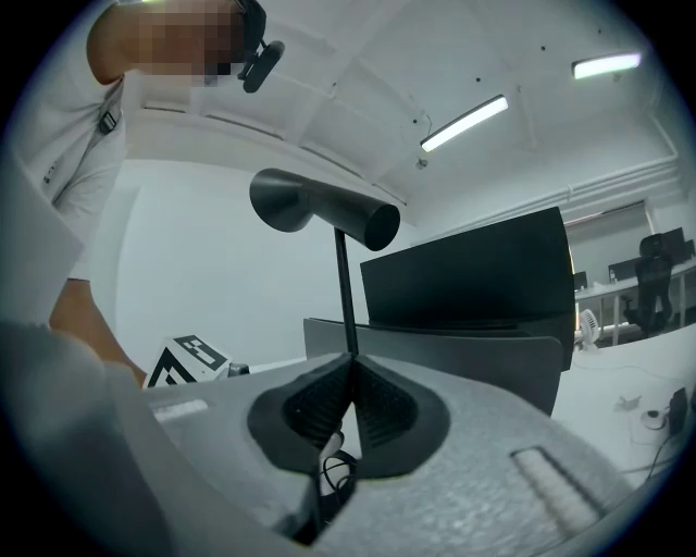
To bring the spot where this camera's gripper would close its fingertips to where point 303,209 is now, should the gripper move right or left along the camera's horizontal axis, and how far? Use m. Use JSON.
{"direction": "left", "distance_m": 0.068}

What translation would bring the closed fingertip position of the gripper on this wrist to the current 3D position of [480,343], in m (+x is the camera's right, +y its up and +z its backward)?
(0.190, -0.044, -0.083)

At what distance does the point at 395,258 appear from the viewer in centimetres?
51.1

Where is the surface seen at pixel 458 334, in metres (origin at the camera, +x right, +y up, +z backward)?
(0.170, -0.095, -0.226)

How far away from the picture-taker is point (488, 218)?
1.93 meters

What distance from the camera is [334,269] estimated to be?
183.8cm

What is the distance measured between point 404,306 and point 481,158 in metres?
3.45

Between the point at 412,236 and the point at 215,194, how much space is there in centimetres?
304.9

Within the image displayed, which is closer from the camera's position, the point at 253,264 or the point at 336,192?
the point at 336,192

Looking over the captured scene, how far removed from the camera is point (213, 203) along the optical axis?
1.20 meters

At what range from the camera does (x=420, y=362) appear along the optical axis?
10.54 inches

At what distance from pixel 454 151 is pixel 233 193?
3.26 metres

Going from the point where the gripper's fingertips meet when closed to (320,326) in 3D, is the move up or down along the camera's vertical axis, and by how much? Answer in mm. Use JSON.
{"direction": "down", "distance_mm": 141}

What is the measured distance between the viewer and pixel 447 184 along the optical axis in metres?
2.67

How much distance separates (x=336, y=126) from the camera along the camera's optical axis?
6.224 ft

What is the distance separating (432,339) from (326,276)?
1568 millimetres

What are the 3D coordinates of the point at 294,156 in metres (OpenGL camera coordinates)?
(-0.829, 1.724, -2.007)

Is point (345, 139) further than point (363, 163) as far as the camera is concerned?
No

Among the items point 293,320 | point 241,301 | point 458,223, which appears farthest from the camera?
point 458,223

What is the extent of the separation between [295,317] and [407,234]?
7.888 feet

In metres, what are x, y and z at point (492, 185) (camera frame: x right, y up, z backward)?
(2.335, 1.490, -2.031)

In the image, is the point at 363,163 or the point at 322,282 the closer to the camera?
the point at 322,282

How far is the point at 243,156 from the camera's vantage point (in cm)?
158.7

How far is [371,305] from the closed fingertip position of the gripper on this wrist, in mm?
520

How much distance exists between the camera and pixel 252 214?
1410 mm

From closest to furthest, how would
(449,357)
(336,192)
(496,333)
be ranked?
(336,192)
(496,333)
(449,357)

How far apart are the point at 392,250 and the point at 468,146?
2232mm
